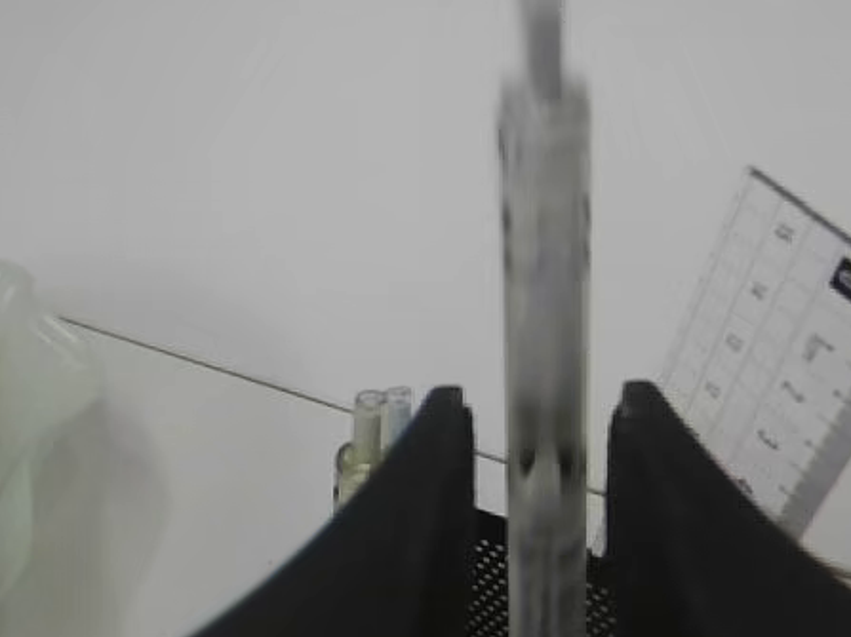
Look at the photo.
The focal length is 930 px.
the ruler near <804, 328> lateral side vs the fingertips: Right.
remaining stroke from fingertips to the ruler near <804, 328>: 0.5cm.
